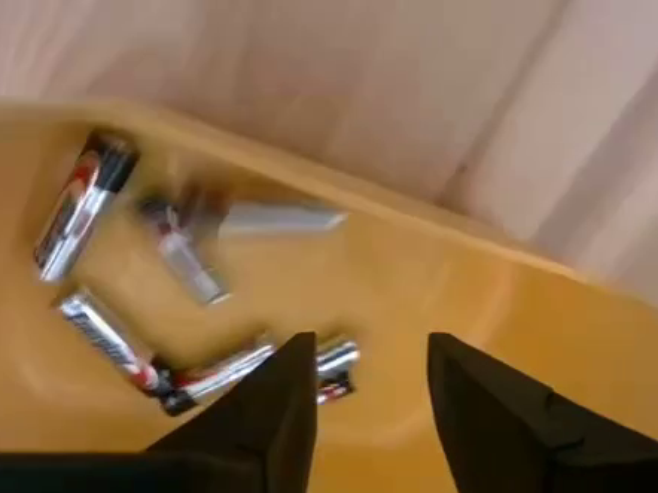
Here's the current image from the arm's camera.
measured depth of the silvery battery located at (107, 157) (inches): 6
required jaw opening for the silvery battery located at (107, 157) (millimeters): 13
